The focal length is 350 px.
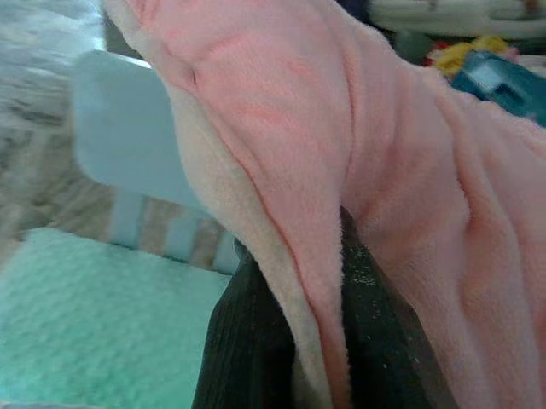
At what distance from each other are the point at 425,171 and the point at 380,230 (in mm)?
24

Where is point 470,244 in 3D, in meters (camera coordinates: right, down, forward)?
(0.055, 0.011, 0.099)

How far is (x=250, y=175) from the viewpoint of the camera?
0.066 metres

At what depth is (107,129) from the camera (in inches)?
19.51

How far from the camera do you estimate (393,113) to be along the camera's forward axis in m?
0.106

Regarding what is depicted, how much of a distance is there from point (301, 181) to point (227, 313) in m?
0.028

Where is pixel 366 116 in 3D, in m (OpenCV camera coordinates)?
(0.025, -0.025, 0.098)

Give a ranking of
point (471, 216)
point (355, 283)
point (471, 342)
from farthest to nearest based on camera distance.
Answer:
point (471, 216), point (471, 342), point (355, 283)

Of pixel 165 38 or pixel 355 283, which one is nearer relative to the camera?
pixel 355 283

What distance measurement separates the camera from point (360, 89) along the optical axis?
10.0 cm

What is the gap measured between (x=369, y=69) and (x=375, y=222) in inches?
1.88

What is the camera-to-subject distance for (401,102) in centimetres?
11.0

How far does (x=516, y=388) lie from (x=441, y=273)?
29 mm

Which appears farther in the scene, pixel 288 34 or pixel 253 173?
pixel 288 34

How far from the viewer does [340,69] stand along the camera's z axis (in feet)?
0.333

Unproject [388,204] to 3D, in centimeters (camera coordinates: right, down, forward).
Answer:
(3.1, 0.0, 9.8)

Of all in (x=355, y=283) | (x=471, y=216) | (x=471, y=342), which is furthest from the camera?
(x=471, y=216)

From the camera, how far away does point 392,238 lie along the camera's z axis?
96 millimetres

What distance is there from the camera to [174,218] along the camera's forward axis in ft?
1.849

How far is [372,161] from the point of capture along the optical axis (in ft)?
0.318

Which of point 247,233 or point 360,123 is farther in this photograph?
point 360,123

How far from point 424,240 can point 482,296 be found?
0.064ft
